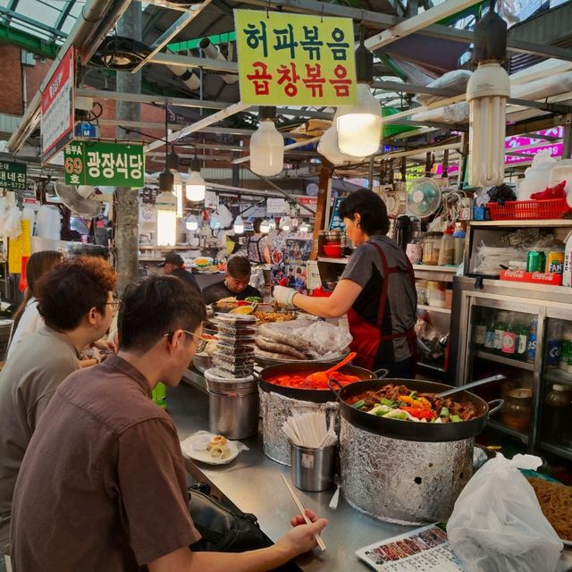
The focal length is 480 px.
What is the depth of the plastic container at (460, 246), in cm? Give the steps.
Edge pixels: (459, 230), (459, 264)
Actual span ≈ 30.0 cm
Span in pixels = 264 - 230 = 34 px
Depth = focal length × actual span / span in pixels = 480 × 30.0 / 34 = 423.5 cm
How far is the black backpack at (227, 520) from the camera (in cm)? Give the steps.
Edge pixels: (194, 544), (272, 544)
Actual span ≈ 25.8 cm
Span in pixels = 272 - 194 = 78 px
Depth = focal length × actual span / span in pixels = 480 × 25.8 / 78 = 158.8 cm
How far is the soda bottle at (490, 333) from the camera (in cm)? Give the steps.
Edge pixels: (492, 313), (488, 349)
Actual span ≈ 28.3 cm
Span in pixels = √((492 - 488)² + (349 - 313)²) = 36 px
Depth = focal length × actual span / span in pixels = 480 × 28.3 / 36 = 377.3 cm
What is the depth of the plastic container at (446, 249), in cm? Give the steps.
Edge pixels: (447, 232), (443, 266)
Actual span ≈ 29.7 cm
Span in pixels = √((447 - 443)² + (266 - 232)²) = 34 px
Depth = focal length × actual span / span in pixels = 480 × 29.7 / 34 = 419.3 cm
